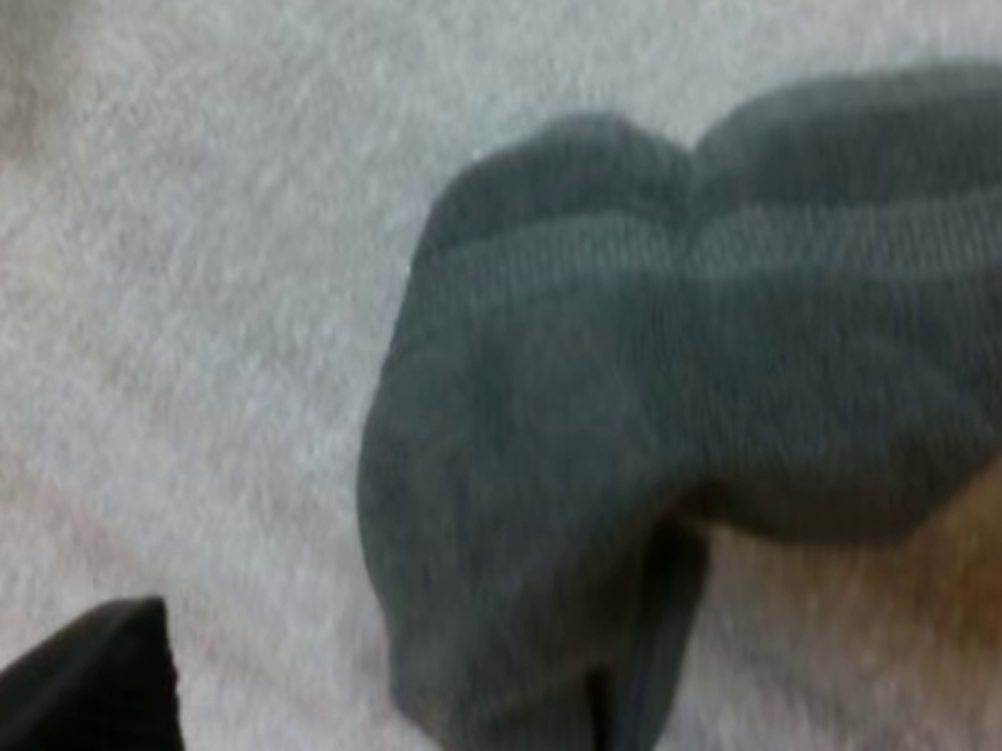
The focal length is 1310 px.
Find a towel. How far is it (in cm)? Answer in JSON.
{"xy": [778, 330], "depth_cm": 32.3}
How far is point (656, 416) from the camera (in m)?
0.321
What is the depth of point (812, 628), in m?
0.370
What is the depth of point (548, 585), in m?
0.317
